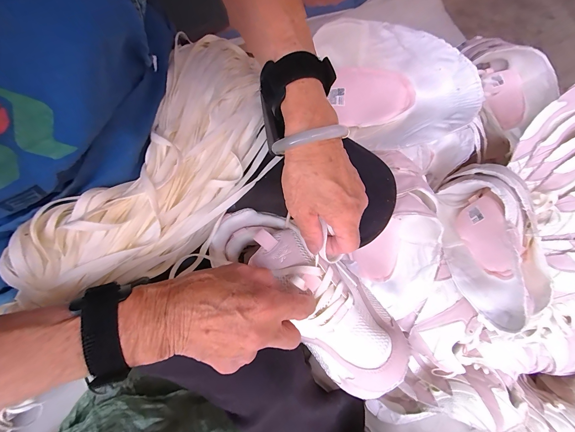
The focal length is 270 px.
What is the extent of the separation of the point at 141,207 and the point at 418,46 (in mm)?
377

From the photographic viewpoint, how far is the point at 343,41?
373 millimetres

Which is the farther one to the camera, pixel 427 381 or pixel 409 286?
pixel 427 381

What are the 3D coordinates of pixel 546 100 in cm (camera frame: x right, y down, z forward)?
(51.3, -22.9, 53.9)

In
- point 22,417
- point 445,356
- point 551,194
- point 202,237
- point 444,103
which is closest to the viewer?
point 202,237

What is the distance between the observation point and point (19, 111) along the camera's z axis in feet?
0.595

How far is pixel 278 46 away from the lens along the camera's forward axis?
214 millimetres

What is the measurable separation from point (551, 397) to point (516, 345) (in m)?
0.161

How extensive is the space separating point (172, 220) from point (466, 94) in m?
0.381

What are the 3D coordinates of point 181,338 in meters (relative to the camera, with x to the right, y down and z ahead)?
(-0.077, 0.089, 0.197)

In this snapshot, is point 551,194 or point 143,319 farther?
point 551,194

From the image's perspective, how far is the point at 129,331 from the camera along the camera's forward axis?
18.3cm

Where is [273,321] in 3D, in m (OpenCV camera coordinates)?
(-0.011, 0.083, 0.215)

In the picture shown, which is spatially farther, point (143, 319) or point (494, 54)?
point (494, 54)

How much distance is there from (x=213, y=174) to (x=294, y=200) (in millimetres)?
106

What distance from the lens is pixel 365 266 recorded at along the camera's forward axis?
44.9 centimetres

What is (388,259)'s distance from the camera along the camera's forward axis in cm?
44.1

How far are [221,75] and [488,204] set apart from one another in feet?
1.387

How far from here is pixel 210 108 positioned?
0.289 meters

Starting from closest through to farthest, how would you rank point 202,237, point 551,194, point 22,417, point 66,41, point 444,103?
point 66,41
point 202,237
point 444,103
point 551,194
point 22,417

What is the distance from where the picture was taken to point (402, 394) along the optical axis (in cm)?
55.1

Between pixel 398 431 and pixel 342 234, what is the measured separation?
619mm

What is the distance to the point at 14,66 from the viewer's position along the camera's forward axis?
6.60 inches
